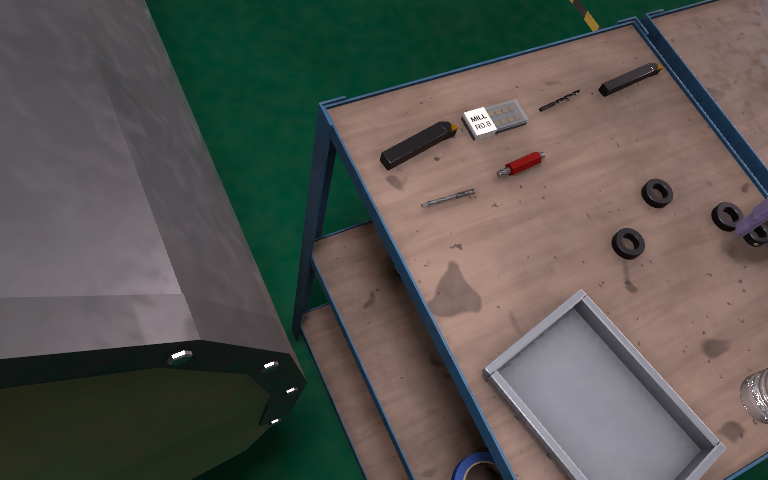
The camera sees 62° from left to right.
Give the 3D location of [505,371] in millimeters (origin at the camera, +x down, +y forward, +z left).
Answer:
(155, 754, -143)

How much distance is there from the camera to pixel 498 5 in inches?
96.15

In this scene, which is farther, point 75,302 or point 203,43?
point 203,43

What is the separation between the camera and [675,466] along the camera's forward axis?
29.03 inches

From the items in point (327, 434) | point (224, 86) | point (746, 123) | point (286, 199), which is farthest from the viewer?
point (224, 86)

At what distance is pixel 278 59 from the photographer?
2.15m

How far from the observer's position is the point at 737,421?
77.9 cm

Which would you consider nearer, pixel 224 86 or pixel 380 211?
pixel 380 211

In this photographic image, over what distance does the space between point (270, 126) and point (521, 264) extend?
1.37m

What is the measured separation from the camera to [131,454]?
2.048 ft

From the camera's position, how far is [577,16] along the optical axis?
8.164 feet

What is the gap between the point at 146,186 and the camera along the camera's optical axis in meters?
0.46

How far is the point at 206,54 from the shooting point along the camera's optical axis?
6.924ft

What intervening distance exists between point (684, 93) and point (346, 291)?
2.222 ft

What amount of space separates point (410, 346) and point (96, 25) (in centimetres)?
82.5

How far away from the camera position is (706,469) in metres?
0.71

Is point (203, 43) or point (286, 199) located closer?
point (286, 199)

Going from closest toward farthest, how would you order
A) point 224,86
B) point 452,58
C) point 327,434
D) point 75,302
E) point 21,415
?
1. point 75,302
2. point 21,415
3. point 327,434
4. point 224,86
5. point 452,58

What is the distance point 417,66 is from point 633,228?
4.921 feet

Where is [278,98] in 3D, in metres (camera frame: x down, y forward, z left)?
(-0.461, 2.081, 0.343)

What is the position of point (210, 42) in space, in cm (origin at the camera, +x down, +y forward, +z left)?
(-66.0, 213.5, 57.9)

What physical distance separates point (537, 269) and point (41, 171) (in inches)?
23.67

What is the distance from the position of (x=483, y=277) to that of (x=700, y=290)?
0.988ft
